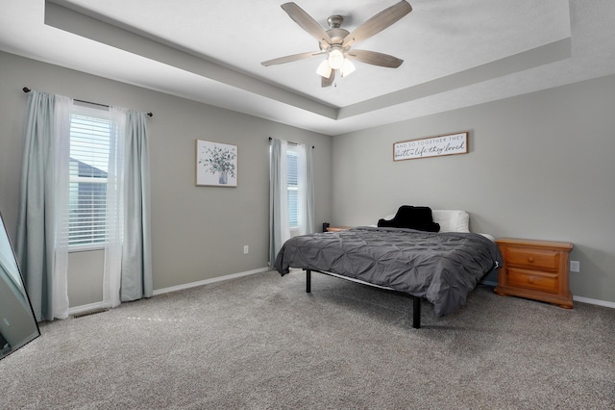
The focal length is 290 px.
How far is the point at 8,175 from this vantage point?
2604 millimetres

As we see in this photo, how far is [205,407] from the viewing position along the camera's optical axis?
157 cm

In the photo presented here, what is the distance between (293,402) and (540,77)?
3.85 meters

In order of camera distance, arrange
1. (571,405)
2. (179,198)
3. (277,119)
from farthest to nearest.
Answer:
(277,119)
(179,198)
(571,405)

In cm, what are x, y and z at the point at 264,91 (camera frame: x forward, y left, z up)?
(368, 54, 142)

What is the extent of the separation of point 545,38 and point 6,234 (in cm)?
411

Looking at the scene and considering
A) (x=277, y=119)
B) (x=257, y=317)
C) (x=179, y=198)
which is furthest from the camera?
(x=277, y=119)

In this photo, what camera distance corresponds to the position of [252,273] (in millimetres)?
4391

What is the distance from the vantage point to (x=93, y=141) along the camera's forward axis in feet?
9.96

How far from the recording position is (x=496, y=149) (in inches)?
150

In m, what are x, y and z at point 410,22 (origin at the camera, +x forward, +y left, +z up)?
(2.48, -0.88, 1.54)

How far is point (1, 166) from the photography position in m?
2.58

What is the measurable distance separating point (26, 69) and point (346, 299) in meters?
3.80

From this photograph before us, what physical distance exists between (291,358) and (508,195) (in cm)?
337

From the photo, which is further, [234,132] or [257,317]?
[234,132]

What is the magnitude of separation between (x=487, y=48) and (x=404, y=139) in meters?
1.91

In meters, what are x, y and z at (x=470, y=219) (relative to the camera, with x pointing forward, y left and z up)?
(4.04, -2.25, -0.21)

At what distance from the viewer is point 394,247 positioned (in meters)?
2.81

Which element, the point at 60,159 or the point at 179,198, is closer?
the point at 60,159

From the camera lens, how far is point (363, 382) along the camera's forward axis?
177 centimetres

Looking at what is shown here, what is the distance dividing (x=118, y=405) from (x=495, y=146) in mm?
4527

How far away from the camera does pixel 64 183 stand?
2.82 meters

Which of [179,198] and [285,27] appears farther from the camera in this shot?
[179,198]
